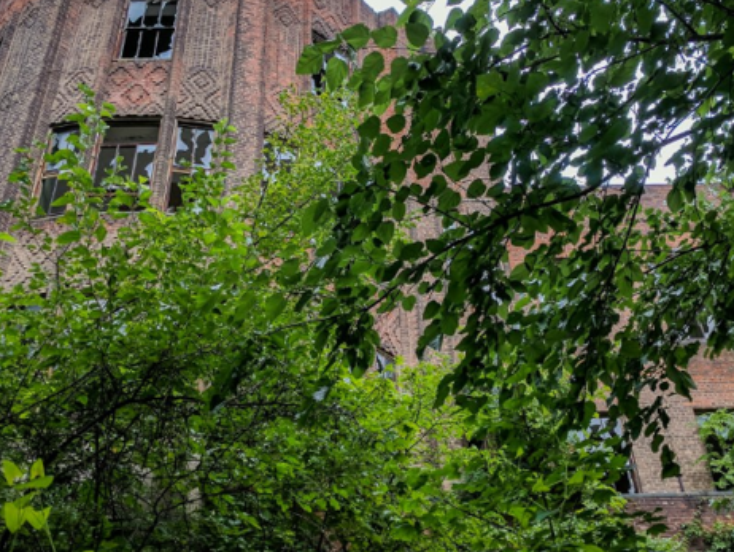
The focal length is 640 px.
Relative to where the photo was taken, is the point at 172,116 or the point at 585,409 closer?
the point at 585,409

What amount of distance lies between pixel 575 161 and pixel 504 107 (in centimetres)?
53

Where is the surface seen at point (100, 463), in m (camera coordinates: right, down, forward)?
(-2.16, 1.52, 5.20)

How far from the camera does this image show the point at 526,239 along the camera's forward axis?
9.47ft

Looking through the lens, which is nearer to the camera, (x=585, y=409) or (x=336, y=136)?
(x=585, y=409)

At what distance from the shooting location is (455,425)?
8.02 meters

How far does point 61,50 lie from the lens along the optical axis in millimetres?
14726

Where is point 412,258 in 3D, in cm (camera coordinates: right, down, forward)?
(20, -8, 278)

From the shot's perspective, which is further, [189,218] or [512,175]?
[189,218]

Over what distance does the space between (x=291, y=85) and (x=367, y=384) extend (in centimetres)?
768

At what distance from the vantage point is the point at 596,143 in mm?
2418

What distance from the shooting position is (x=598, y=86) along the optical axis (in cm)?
256

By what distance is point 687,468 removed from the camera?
15018 millimetres

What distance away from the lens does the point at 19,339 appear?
17.7ft

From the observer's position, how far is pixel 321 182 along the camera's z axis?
27.5ft

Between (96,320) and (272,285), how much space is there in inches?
108

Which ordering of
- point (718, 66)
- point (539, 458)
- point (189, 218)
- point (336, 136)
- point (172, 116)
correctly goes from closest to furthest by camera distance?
1. point (718, 66)
2. point (539, 458)
3. point (189, 218)
4. point (336, 136)
5. point (172, 116)

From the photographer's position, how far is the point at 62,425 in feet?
17.3

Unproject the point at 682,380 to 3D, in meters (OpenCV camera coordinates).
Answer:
(1.71, 0.57, 3.42)

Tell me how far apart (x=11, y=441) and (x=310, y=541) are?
3707 millimetres

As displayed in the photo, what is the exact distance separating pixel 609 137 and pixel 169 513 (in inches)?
241

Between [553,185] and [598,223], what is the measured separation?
0.59 metres

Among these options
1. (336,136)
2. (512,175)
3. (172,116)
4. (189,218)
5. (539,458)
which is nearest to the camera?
(512,175)
